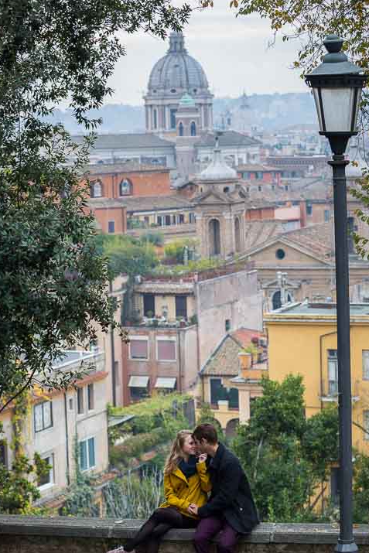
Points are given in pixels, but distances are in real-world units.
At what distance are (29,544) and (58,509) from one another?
56688 mm

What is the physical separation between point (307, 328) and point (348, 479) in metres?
63.7

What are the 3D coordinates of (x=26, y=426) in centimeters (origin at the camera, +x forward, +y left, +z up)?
(6439, 497, -472)

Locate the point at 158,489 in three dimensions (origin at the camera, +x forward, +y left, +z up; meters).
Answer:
(65.06, 0.84, -6.79)

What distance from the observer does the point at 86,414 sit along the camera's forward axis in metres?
79.6

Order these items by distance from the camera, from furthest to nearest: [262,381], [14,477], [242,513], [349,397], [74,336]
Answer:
1. [262,381]
2. [14,477]
3. [74,336]
4. [242,513]
5. [349,397]

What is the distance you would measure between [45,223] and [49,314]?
2.25 feet

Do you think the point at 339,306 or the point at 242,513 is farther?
the point at 242,513

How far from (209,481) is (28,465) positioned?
20.8 m

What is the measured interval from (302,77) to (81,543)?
3754 mm

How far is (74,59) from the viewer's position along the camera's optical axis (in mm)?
19212

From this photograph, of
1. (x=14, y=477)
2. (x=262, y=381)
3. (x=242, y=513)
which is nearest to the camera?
(x=242, y=513)

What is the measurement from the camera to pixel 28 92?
59.7 feet

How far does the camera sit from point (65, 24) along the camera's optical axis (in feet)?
62.0

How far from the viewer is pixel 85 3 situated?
1875 centimetres

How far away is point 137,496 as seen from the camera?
66.4 m

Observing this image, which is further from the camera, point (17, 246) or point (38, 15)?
point (38, 15)

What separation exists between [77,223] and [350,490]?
5.50 m

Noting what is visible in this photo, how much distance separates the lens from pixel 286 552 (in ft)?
44.6

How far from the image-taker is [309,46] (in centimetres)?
1868

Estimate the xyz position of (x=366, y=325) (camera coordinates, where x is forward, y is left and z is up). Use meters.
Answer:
(71.76, -6.36, -1.73)

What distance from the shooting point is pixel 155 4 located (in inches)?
768

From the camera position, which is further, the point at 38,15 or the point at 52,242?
the point at 38,15
